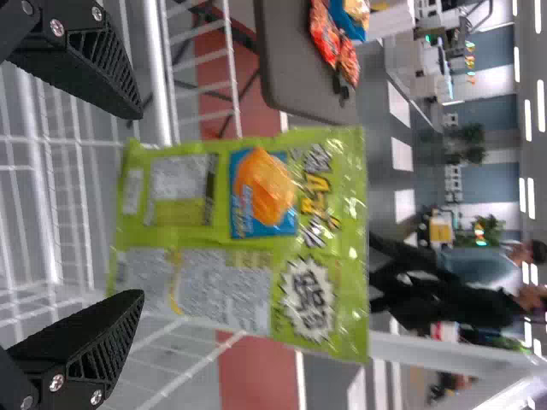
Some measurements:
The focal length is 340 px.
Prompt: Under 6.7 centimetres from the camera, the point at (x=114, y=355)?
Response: No.

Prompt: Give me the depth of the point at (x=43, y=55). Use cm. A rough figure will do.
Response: 10

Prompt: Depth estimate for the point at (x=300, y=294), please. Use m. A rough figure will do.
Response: 0.22

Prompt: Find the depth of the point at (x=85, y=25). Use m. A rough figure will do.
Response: 0.11

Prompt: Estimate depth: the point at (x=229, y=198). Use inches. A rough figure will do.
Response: 10

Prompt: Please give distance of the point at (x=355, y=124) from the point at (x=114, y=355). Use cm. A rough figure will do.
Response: 144

